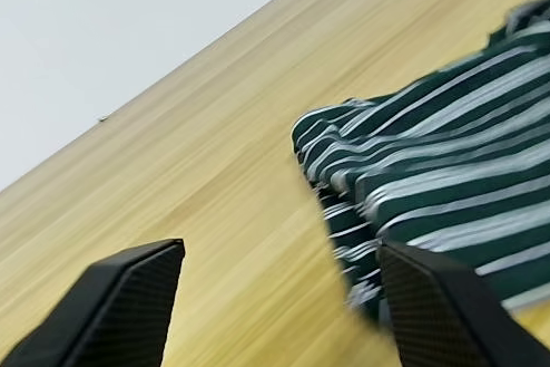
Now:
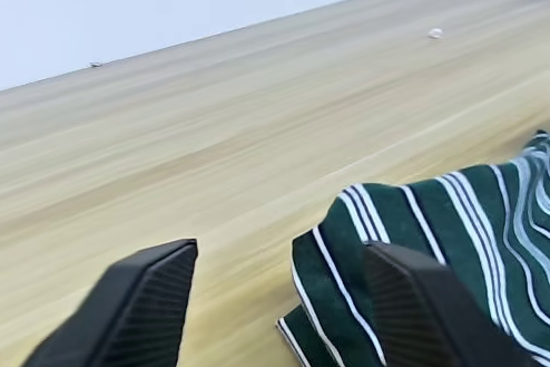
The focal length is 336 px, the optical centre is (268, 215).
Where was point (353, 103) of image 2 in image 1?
[348, 84]
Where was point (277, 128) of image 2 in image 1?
[275, 138]
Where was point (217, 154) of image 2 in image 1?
[222, 184]
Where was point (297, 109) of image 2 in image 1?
[292, 110]
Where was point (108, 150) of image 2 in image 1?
[125, 207]
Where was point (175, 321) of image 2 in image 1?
on the gripper
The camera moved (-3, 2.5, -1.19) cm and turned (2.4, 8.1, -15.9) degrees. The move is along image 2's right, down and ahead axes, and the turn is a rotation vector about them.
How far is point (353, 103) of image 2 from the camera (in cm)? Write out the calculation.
In image 1: (348, 84)
Lens distortion: small
Corrected for the turn = (348, 84) rotated by (-2.4, -8.1, 15.9) degrees = (328, 123)
Shift in x = 328 − 353 = -25 px
Pixels from centre = 328 − 268 = 60 px
Depth = (focal length × move right − pixels from centre × move ahead) ÷ shift = (336 × (-3) − 60 × (-1.19)) ÷ (-25) = (-1008 − (-71.4)) ÷ (-25) = -936.6 ÷ (-25) = 37.5 cm
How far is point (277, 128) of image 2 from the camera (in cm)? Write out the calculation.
In image 1: (275, 138)
Lens distortion: small
Corrected for the turn = (275, 138) rotated by (-2.4, -8.1, 15.9) degrees = (247, 151)
Shift in x = 247 − 277 = -30 px
Pixels from centre = 247 − 268 = -21 px
Depth = (focal length × move right − pixels from centre × move ahead) ÷ shift = (336 × (-3) − (-21) × (-1.19)) ÷ (-30) = (-1008 − 24.99) ÷ (-30) = -1032.99 ÷ (-30) = 34.4 cm
